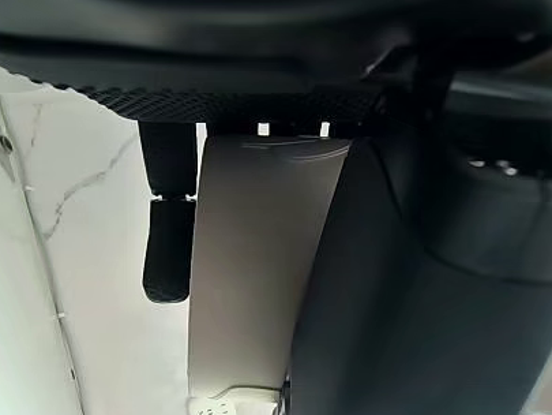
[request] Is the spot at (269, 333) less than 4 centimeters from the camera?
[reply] no
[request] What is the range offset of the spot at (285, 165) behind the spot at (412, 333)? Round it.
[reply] It's 4 centimeters farther away.
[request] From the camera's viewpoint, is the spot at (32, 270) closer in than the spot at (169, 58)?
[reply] no
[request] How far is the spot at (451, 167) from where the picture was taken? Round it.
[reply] Its depth is about 5 centimeters.
